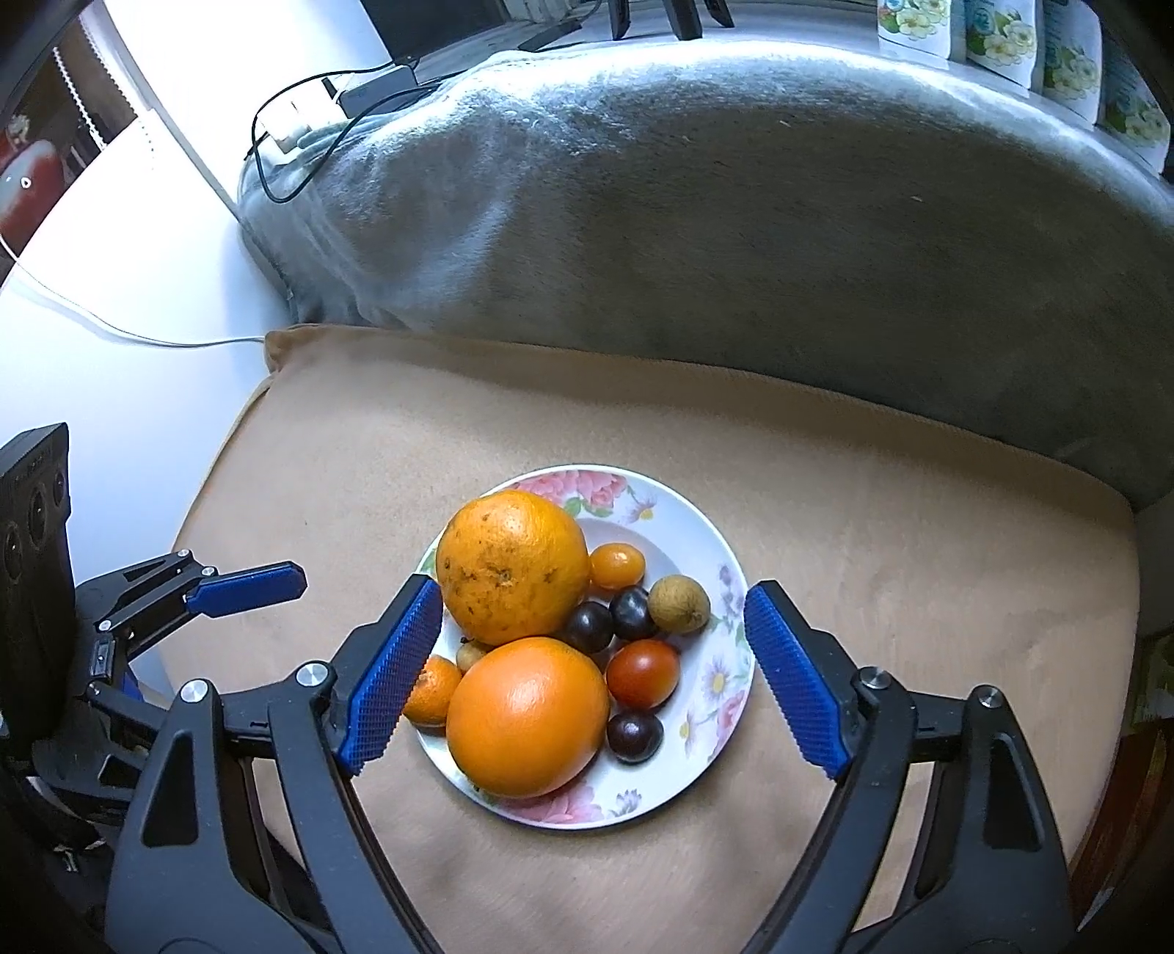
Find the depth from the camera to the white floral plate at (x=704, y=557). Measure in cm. Somewhere near 21.0 cm.
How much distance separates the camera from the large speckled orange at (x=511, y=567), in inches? 7.5 in, roughly.
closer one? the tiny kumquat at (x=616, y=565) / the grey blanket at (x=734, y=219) The grey blanket sits closer.
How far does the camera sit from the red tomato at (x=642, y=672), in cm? 17.4 cm, roughly.
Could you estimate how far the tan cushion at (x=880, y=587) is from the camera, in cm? About 19.5 cm.
